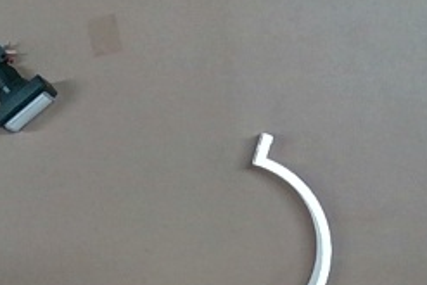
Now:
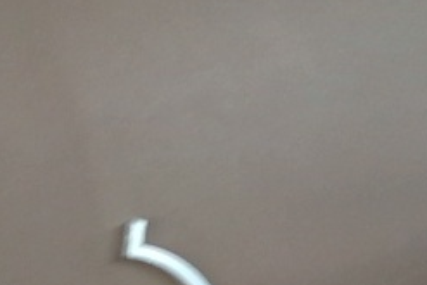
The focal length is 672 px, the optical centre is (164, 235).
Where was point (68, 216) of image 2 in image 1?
[205, 120]
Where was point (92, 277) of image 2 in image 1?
[218, 179]
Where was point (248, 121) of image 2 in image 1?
[398, 54]
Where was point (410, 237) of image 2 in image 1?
out of view
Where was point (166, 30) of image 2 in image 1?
out of view
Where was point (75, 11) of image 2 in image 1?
out of view
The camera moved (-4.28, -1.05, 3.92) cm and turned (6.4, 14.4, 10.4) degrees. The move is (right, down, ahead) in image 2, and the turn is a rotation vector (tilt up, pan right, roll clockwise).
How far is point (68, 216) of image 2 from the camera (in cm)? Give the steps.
Match in image 1: (205, 120)
Lens distortion: small
Corrected for the turn = (205, 120) rotated by (-6.4, -14.4, -10.4) degrees = (21, 205)
Shift in x = 21 - 68 = -47 px
Pixels from centre = 21 - 164 = -143 px
Depth = (focal length × move right - pixels from centre × move ahead) / shift = (672 × (-4.28) - (-143) × 3.92) / (-47) = (-2876.16 - (-560.56)) / (-47) = -2315.6 / (-47) = 49.3 cm
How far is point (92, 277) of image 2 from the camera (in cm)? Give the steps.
Match in image 1: (218, 179)
Lens distortion: small
Corrected for the turn = (218, 179) rotated by (-6.4, -14.4, -10.4) degrees = (44, 261)
Shift in x = 44 - 92 = -48 px
Pixels from centre = 44 - 164 = -120 px
Depth = (focal length × move right - pixels from centre × move ahead) / shift = (672 × (-4.28) - (-120) × 3.92) / (-48) = (-2876.16 - (-470.4)) / (-48) = -2405.76 / (-48) = 50.1 cm
